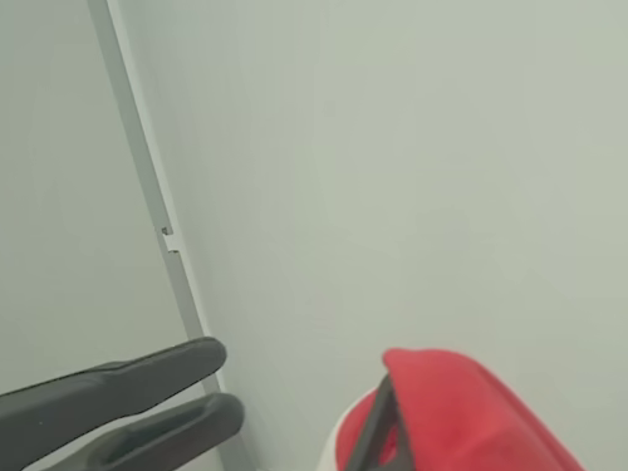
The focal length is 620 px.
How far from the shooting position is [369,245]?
2.488 ft

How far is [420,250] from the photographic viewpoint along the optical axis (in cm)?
71.2

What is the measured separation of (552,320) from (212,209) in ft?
1.645

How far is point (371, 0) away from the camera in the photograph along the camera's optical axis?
674 mm

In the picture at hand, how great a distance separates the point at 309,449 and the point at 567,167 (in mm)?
582

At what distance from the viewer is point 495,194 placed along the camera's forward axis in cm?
63.4

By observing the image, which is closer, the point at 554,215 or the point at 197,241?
the point at 554,215

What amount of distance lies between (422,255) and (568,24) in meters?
0.283

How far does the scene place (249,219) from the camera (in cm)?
87.8

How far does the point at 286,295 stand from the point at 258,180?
0.159m

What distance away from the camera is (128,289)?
0.905 m

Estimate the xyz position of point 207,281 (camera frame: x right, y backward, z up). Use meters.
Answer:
(-0.156, -0.970, -0.071)

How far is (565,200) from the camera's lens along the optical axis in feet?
1.920

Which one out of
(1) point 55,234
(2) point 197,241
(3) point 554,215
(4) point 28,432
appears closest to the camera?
(4) point 28,432

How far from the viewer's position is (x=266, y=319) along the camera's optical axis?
0.912m

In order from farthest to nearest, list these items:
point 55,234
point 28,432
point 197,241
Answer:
point 197,241
point 55,234
point 28,432

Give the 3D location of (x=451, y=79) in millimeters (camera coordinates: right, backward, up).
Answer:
(138, -635, 155)

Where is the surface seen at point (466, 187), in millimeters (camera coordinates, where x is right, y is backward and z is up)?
(161, -654, 52)

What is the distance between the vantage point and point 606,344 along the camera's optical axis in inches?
23.30

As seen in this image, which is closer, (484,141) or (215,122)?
(484,141)

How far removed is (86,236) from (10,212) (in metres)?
0.094

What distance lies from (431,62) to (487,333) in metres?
0.296

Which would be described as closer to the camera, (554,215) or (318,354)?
(554,215)
